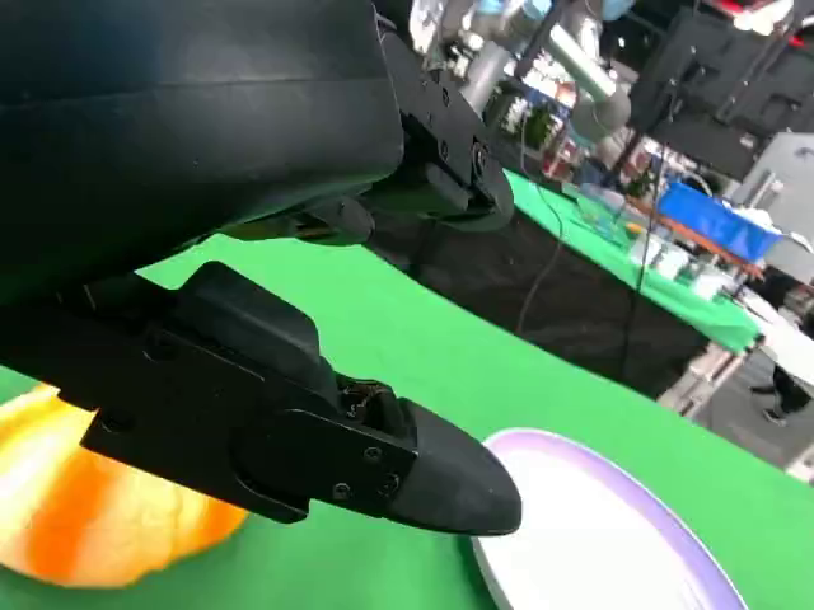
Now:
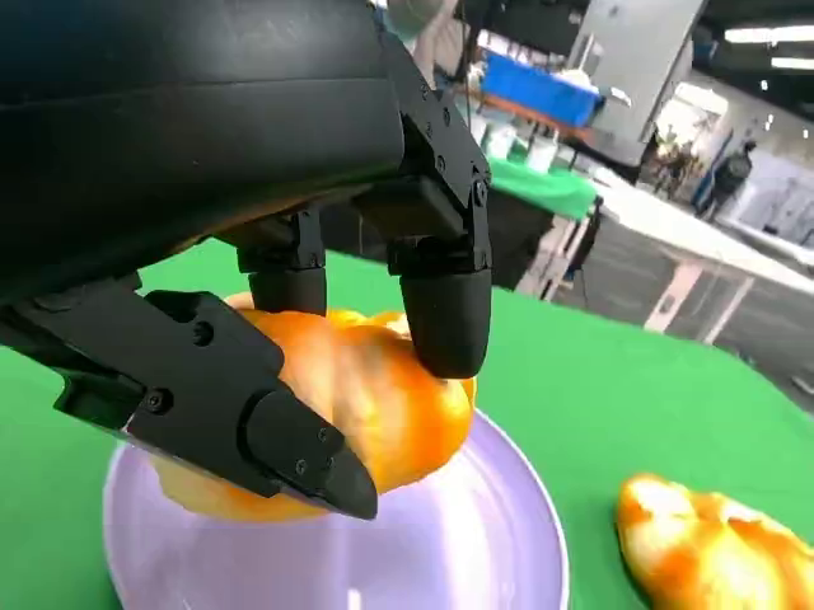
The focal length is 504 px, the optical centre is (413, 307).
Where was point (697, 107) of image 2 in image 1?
out of view
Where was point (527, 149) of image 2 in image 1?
[694, 274]
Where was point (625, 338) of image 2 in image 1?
[789, 490]
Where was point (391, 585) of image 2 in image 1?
out of view
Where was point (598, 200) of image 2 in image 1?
[760, 337]
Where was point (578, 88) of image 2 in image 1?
[758, 227]
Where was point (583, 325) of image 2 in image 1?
[748, 466]
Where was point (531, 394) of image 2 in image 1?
[710, 521]
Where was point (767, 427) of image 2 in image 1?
out of view
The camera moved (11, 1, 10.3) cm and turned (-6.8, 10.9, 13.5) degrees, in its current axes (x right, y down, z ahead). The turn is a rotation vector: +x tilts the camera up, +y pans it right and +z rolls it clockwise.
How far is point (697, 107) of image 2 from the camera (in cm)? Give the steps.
In image 1: out of view, so can't triangulate
Estimated depth: about 477.9 cm
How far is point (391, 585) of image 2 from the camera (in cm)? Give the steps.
In image 1: out of view, so can't triangulate
Estimated depth: about 20.5 cm
